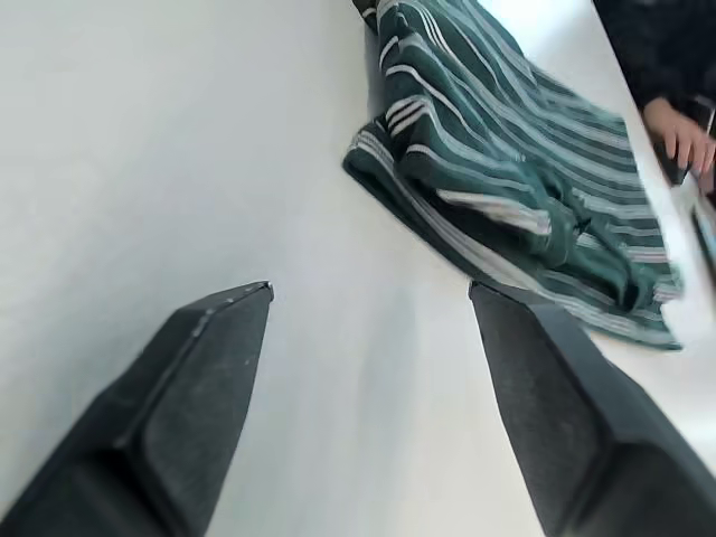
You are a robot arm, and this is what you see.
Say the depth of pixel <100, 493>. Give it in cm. ~4.8 cm
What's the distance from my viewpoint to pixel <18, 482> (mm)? ~70 mm
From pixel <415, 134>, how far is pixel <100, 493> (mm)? ~156 mm
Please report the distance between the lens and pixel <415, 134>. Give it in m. ~0.153 m
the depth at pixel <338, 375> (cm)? ~11.6 cm
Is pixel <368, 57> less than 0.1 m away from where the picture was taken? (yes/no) no
